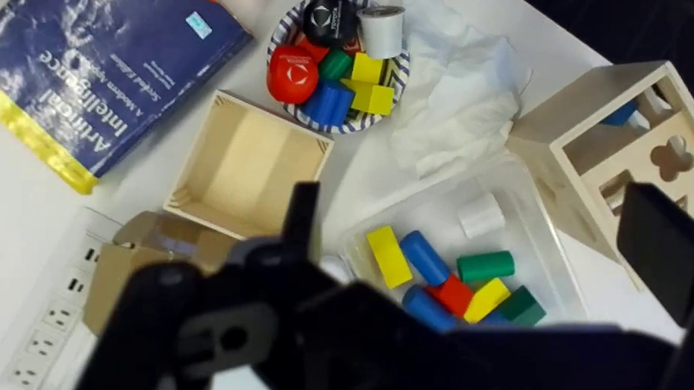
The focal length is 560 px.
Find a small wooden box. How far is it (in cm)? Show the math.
Location: (257, 154)
Edge pixels: (222, 231), (276, 115)
Apparent size = sqrt((276 - 222)^2 + (231 - 115)^2) = 128 px
Real size: about 13.9 cm
Depth = focal length * real size / apparent size = 560 * 13.9 / 128 = 60.8 cm
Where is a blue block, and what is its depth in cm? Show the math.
Location: (419, 252)
Edge pixels: (406, 236), (443, 282)
Apparent size = sqrt((443 - 406)^2 + (282 - 236)^2) = 59 px
Real size: about 6.6 cm
Depth = focal length * real size / apparent size = 560 * 6.6 / 59 = 62.6 cm
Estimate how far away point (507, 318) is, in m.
0.625
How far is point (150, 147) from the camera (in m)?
0.613
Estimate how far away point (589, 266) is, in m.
0.667
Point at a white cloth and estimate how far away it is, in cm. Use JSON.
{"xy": [460, 104], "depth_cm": 60.0}
